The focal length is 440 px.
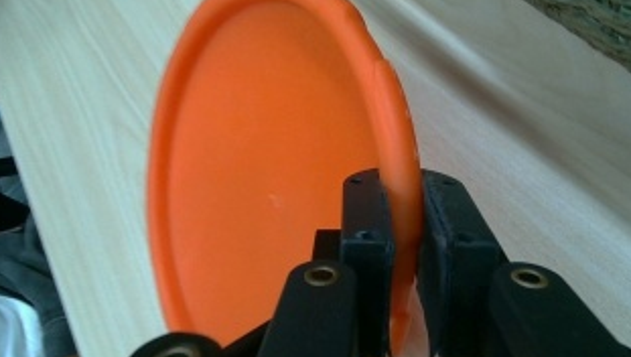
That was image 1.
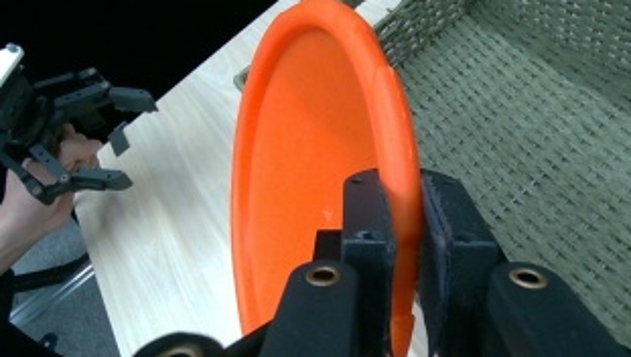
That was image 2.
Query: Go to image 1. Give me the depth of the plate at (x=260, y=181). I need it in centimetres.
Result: around 15.4 cm
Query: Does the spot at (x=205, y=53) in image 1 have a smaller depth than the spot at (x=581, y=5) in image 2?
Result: yes
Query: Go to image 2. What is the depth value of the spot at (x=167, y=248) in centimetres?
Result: around 47.6 cm
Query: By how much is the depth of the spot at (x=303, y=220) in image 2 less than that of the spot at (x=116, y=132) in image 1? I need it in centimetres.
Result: 4.6 cm
